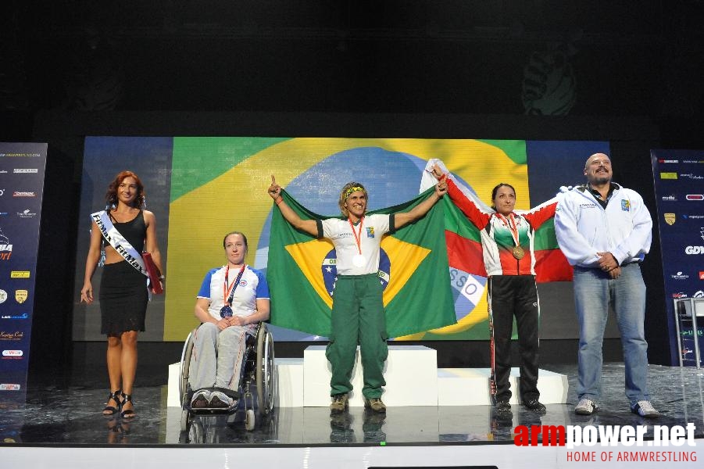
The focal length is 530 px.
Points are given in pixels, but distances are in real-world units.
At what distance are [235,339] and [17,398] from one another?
2.15m

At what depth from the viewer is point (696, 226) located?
584 centimetres

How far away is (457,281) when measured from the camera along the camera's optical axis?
19.4ft

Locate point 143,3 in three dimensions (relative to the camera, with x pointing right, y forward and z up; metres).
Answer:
(-2.19, 5.56, 2.43)

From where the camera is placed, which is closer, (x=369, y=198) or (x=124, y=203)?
(x=124, y=203)

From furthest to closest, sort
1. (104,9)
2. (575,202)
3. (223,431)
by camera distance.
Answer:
1. (104,9)
2. (575,202)
3. (223,431)

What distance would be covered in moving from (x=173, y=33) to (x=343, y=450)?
4.99 metres

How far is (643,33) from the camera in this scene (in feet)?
19.4

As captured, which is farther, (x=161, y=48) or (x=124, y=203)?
(x=161, y=48)

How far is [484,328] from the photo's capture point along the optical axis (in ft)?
19.2

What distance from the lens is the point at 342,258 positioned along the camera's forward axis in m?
3.44

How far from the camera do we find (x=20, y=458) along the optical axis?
226 centimetres

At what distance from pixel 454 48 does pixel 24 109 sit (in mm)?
4934

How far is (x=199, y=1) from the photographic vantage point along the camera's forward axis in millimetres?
5547

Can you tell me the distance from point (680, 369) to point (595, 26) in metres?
3.74

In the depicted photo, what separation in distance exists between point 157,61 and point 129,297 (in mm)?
3794

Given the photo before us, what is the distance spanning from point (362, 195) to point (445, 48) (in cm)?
322

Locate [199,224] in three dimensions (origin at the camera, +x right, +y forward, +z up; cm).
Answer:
(-169, 585, 11)

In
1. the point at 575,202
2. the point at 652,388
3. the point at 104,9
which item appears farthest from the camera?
the point at 104,9

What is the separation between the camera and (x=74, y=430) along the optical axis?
2.73 metres

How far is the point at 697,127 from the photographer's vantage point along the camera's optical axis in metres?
6.41

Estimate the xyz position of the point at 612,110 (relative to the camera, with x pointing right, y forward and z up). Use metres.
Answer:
(3.12, 6.31, 1.48)
